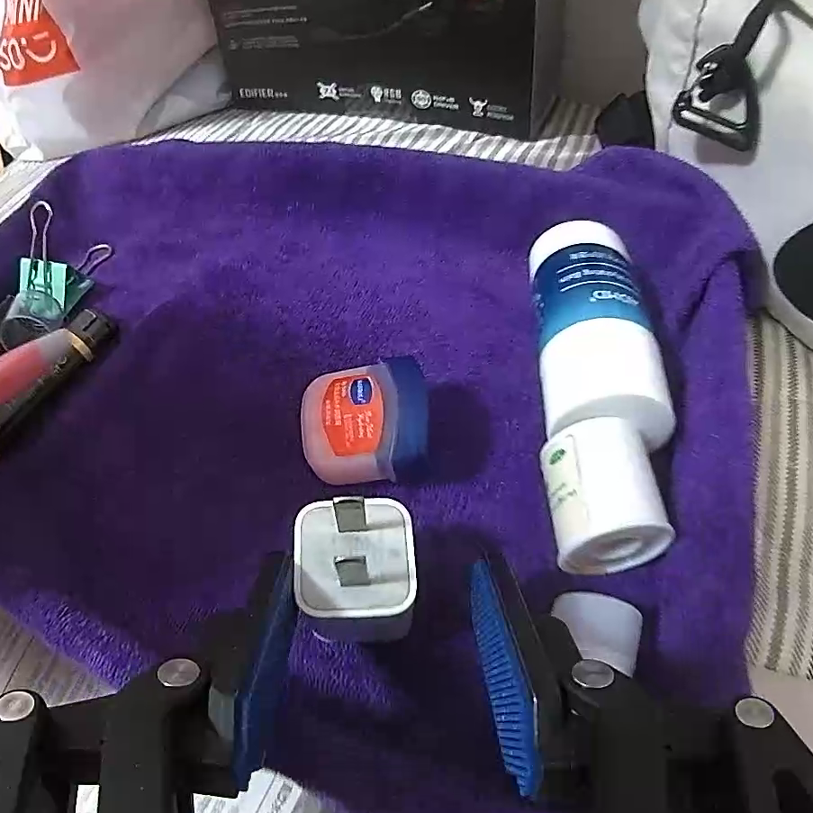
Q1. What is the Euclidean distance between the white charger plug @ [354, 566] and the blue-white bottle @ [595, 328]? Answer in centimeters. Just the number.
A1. 9.1

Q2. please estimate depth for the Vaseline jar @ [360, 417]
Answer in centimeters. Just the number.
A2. 14.7

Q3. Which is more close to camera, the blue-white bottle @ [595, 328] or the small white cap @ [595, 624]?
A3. small white cap

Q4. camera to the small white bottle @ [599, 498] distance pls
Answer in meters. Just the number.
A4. 0.120

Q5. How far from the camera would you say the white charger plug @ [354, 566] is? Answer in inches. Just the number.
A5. 3.8

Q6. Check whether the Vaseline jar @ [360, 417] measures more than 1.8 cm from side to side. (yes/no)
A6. Yes

